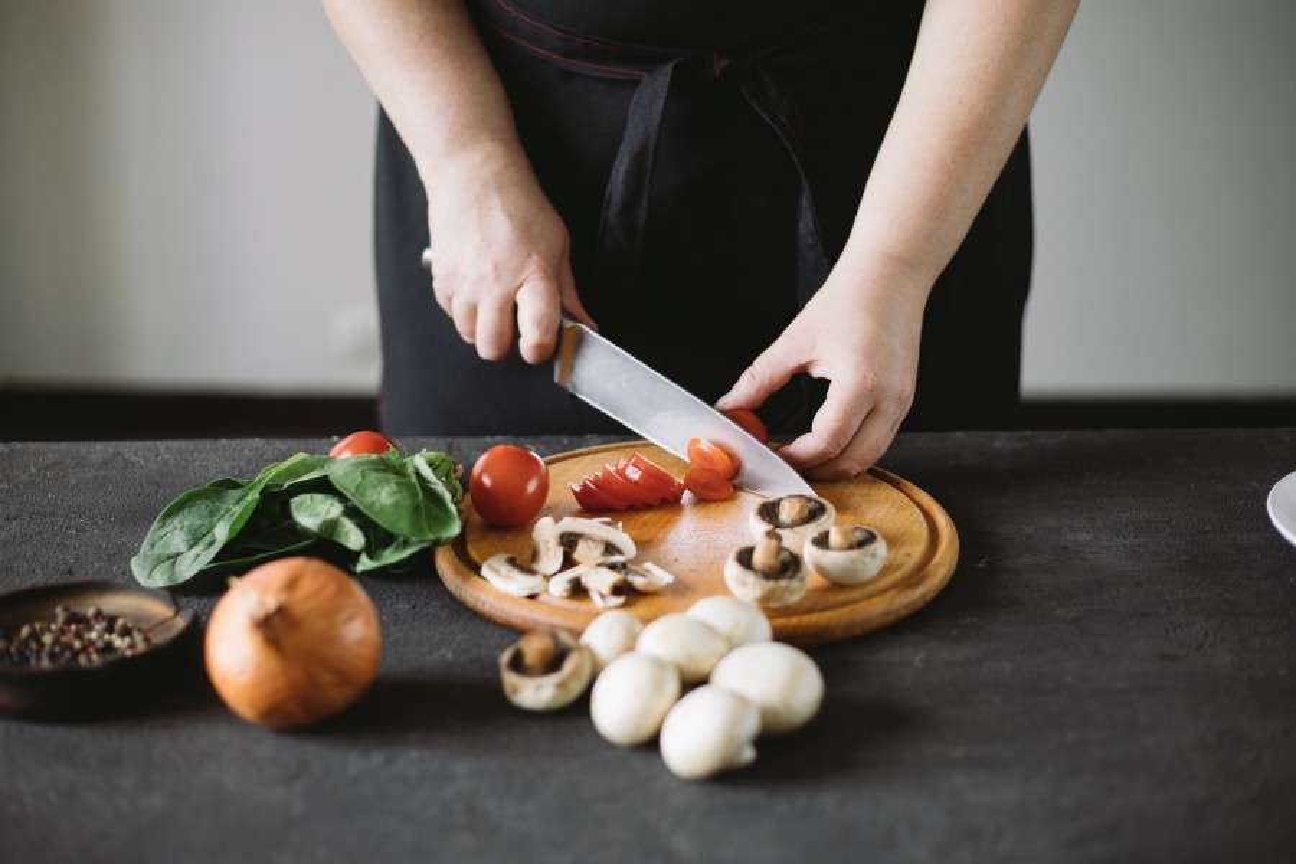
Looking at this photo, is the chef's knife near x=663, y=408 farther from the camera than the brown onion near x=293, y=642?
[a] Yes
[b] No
[a]

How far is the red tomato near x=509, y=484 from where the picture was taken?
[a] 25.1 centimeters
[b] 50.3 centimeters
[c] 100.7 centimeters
[c]

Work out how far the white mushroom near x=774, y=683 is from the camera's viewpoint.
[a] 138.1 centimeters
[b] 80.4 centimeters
[b]

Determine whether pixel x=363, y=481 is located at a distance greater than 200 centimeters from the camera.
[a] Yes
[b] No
[b]

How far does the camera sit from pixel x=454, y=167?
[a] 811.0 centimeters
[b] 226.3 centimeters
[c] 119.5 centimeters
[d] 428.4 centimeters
[c]

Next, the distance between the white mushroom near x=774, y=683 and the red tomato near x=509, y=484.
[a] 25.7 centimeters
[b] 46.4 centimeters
[a]

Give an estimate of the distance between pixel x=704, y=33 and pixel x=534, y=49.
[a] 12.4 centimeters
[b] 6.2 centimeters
[a]

